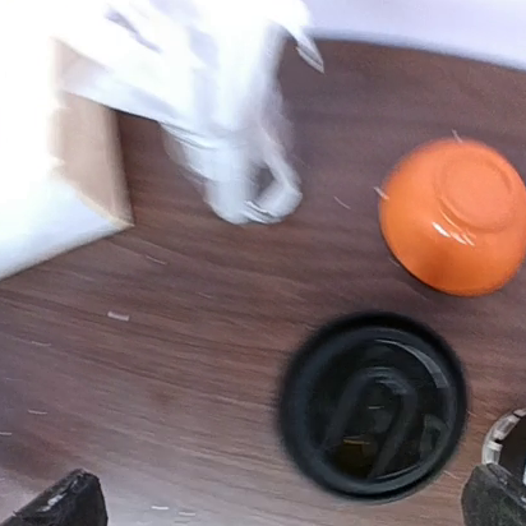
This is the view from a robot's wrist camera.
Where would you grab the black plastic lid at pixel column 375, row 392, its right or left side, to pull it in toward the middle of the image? left
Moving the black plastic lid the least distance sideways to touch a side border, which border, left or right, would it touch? right
